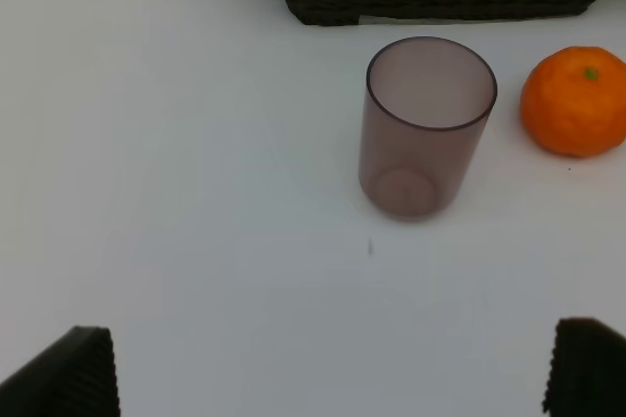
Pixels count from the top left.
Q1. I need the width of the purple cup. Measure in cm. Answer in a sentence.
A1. I'd say 6.5 centimetres.

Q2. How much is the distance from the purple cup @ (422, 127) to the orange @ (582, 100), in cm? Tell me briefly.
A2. Around 13.8 centimetres, point to point.

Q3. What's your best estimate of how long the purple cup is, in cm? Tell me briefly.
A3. Maybe 11.1 centimetres.

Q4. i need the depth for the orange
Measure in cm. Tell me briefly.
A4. Approximately 43.1 centimetres.

